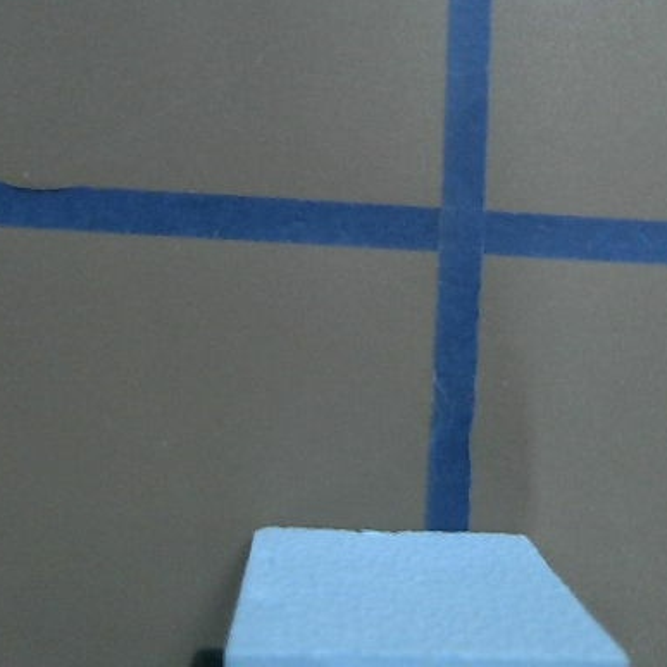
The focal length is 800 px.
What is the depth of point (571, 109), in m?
0.184
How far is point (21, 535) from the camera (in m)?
0.175
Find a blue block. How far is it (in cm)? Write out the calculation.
Pixel: (331, 597)
Endpoints: (240, 597), (574, 597)
Size in pixels = 574 − 240 = 334 px
Actual size ≈ 5.8 cm
Distance = focal length × actual size ÷ size in pixels = 800 × 5.8 ÷ 334 = 13.9 cm
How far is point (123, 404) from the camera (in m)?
0.177
